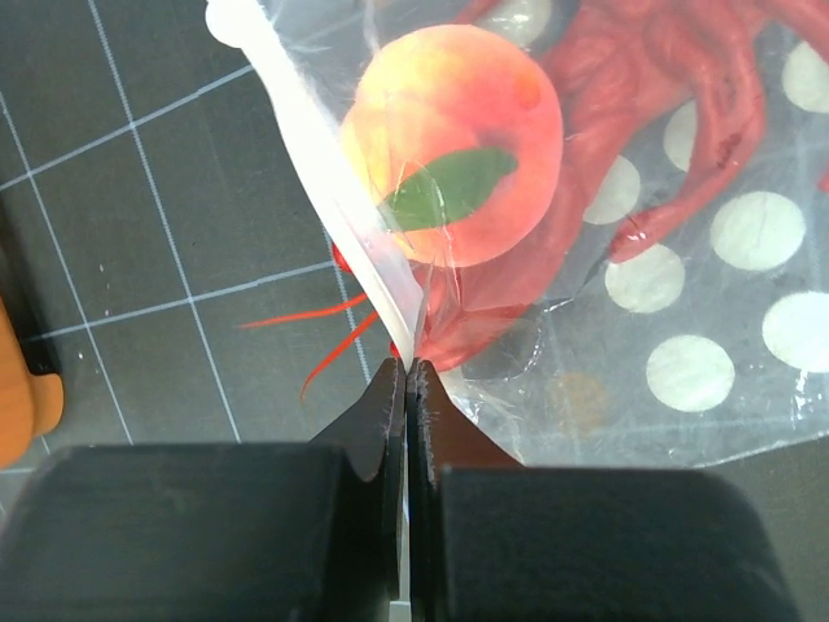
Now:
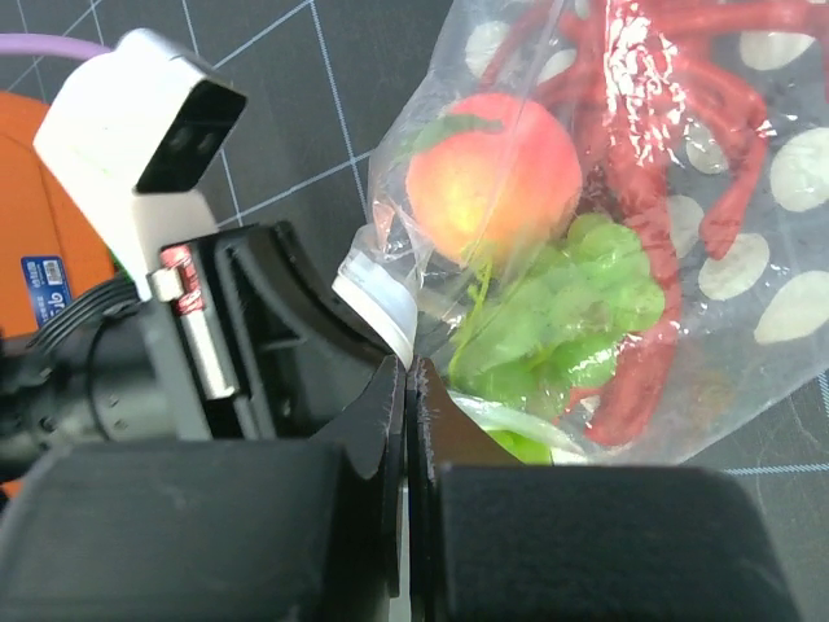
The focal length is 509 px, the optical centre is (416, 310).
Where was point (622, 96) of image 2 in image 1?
out of view
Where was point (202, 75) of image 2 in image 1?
moved
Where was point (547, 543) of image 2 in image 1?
on the gripper
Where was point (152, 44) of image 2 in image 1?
moved
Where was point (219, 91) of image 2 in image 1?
moved
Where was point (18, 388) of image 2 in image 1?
out of view
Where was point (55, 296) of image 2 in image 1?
out of view
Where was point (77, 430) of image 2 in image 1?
out of view
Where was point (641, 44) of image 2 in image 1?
out of view
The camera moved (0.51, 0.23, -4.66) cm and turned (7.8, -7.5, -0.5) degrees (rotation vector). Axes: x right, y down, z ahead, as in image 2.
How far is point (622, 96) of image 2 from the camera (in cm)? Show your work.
Match in image 1: out of view, so can't triangulate
Depth by eye ≈ 21.1 cm
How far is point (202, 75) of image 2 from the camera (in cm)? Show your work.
Match in image 1: it moved, so can't triangulate
Depth by eye ≈ 15.0 cm
